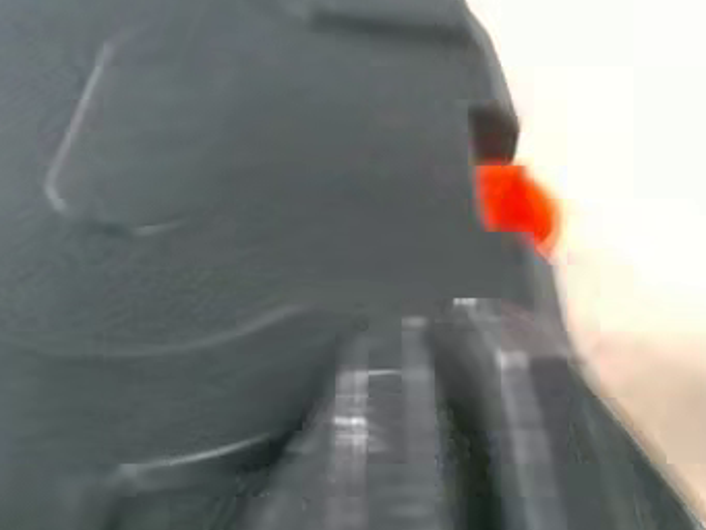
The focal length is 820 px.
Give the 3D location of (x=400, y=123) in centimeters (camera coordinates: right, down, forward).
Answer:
(0.8, -2.3, 13.6)

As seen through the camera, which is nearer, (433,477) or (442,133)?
(433,477)

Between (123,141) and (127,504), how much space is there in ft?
0.208

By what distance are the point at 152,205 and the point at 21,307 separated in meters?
0.024

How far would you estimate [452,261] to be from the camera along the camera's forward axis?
0.111 metres

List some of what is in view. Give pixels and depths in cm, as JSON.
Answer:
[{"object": "lid", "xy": [160, 154], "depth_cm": 12.0}]

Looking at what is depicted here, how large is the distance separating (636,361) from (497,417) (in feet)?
0.450

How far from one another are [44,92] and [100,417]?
2.64 inches

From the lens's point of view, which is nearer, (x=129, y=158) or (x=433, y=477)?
(x=433, y=477)

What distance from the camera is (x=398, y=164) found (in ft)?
0.417

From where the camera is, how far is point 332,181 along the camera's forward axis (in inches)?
4.75

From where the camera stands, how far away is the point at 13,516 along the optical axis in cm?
7.1

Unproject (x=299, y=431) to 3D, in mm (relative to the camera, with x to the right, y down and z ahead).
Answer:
(-5, 17, 82)

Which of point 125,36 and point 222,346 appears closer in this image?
point 222,346

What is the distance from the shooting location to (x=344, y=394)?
68mm

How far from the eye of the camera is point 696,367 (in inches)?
7.52

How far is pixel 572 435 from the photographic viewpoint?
6.2cm

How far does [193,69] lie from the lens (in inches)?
5.42
